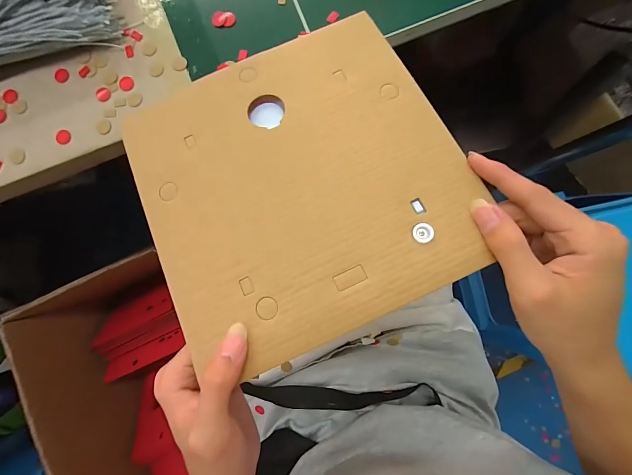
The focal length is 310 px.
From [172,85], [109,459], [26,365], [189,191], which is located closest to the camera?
[189,191]

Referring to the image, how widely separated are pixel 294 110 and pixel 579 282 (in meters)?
0.208

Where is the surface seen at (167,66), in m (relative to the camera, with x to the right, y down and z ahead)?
(-0.140, -0.161, 0.280)

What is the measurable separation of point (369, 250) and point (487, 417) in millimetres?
316

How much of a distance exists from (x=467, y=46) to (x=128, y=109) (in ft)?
2.932

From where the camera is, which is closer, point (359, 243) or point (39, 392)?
point (359, 243)

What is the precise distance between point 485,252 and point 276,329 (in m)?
0.138

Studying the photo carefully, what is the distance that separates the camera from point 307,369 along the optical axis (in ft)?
1.324

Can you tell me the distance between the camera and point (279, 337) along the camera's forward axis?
0.187 meters

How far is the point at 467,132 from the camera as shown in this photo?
2.902 feet

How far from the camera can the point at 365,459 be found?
0.316 metres

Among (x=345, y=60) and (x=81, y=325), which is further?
(x=81, y=325)

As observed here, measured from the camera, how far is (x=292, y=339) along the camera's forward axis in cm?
18.6

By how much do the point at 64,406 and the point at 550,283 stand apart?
2.656ft

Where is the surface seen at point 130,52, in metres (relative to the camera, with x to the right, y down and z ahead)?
(-0.174, -0.174, 0.279)

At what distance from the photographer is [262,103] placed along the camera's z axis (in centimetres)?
23.0

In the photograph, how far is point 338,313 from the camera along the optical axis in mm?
190

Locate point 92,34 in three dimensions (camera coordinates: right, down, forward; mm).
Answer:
(-198, -179, 260)

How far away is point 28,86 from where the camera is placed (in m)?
0.276

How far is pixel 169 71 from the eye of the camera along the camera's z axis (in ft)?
0.915

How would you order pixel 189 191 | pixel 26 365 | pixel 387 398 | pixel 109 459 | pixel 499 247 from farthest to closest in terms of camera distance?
pixel 109 459
pixel 26 365
pixel 387 398
pixel 189 191
pixel 499 247

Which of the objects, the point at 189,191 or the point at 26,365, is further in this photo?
the point at 26,365

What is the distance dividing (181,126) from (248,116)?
0.174 feet
